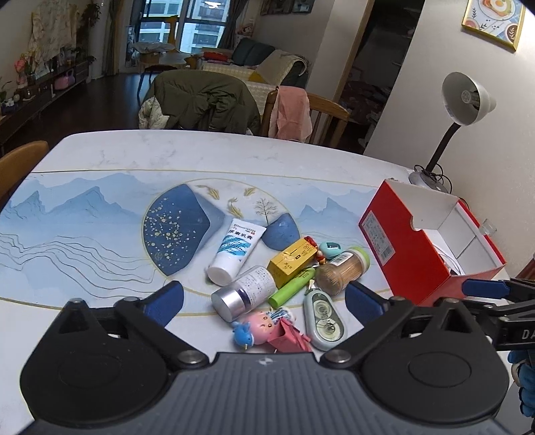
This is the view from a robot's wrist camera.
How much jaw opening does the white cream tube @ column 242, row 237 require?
About 0.039 m

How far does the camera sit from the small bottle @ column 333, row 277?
About 0.318 m

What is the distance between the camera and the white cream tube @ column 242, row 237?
About 0.349 m

